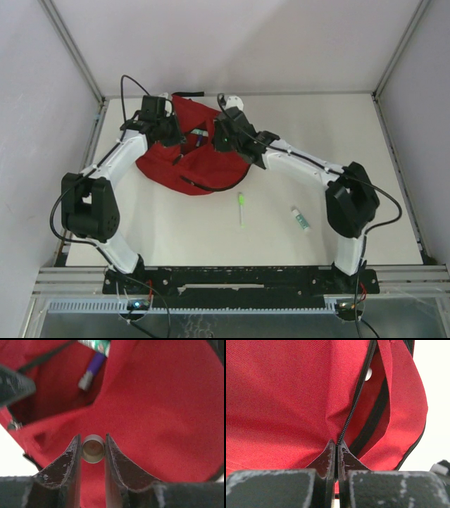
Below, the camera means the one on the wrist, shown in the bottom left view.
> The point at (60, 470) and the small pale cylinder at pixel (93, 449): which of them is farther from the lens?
the small pale cylinder at pixel (93, 449)
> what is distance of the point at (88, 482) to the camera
0.256 meters
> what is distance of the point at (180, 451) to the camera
0.246 meters
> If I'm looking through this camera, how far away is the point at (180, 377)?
0.246 meters
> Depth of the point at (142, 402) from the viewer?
0.254 meters
